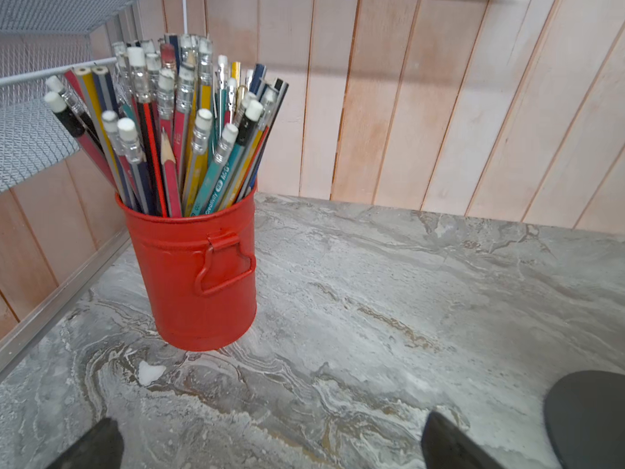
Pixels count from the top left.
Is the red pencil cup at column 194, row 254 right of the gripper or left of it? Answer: Left.
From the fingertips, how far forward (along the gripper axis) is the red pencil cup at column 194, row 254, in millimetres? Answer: 103 millimetres.
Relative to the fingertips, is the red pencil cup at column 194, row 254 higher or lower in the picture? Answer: Higher.
